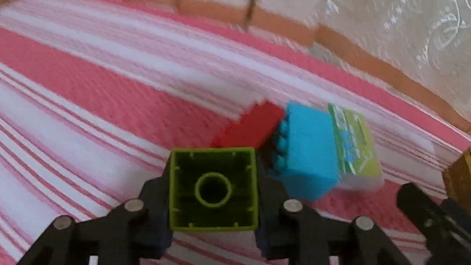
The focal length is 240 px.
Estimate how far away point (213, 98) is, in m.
0.208
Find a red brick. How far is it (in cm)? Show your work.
Position in the image: (247, 126)
Edges: (238, 118), (263, 144)
Size in the image = √((263 − 238)² + (144 − 118)²) = 36 px
Physical size ≈ 2.2 cm
Depth = focal length × physical size / size in the image = 240 × 2.2 / 36 = 14.7 cm
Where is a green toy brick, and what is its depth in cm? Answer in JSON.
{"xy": [213, 189], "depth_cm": 8.8}
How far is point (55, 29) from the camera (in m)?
0.238
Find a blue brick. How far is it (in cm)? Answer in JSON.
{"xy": [307, 151], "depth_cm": 14.4}
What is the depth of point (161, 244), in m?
0.064
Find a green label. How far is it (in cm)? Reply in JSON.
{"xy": [357, 149], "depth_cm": 16.0}
